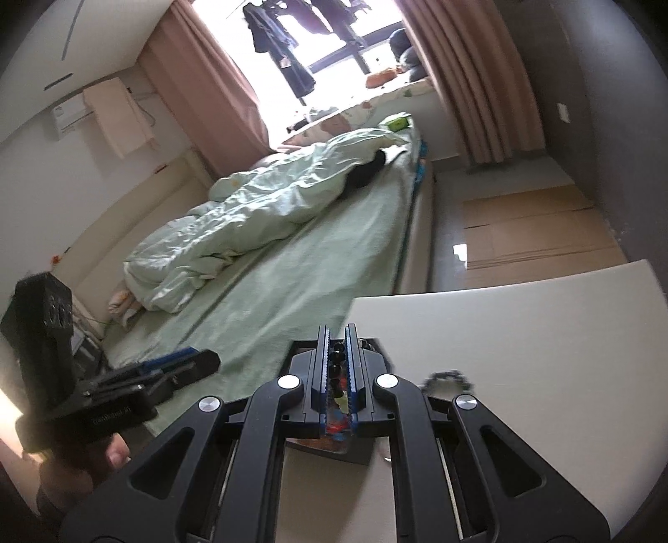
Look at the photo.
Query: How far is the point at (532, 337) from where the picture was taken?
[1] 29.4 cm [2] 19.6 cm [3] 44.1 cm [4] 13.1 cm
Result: [2] 19.6 cm
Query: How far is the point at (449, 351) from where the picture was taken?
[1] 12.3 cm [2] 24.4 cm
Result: [2] 24.4 cm
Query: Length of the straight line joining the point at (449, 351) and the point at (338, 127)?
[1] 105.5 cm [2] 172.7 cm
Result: [2] 172.7 cm
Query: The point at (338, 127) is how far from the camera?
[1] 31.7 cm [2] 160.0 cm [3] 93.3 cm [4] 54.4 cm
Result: [2] 160.0 cm
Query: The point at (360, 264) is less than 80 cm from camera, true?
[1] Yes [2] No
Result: [1] Yes
